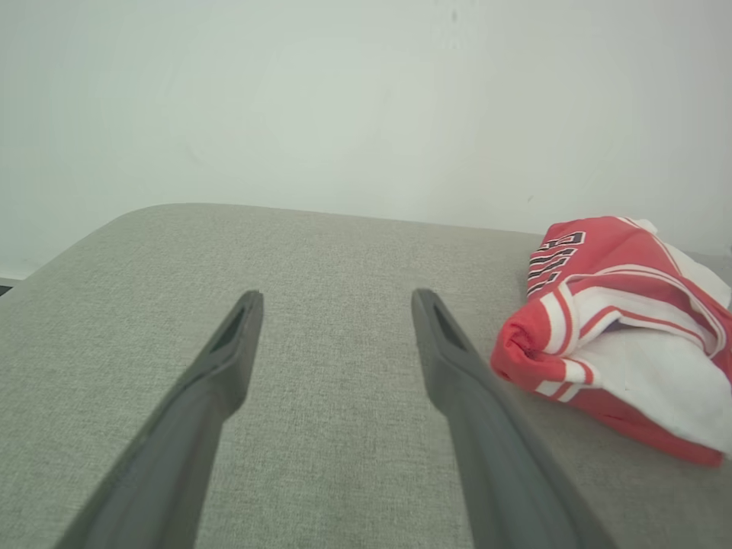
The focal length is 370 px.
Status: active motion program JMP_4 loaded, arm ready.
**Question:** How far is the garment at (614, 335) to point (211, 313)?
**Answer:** Roughly 271 millimetres in a straight line.

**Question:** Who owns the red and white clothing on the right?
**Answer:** I can't tell from the photo who owns it.

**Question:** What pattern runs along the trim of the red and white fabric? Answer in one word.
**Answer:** Stripes

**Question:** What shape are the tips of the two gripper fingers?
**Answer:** The tips of the gripper fingers are rounded.

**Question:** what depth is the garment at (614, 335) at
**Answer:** Roughly 232 millimetres.

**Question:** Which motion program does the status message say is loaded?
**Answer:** The loaded motion program is JMP_4.

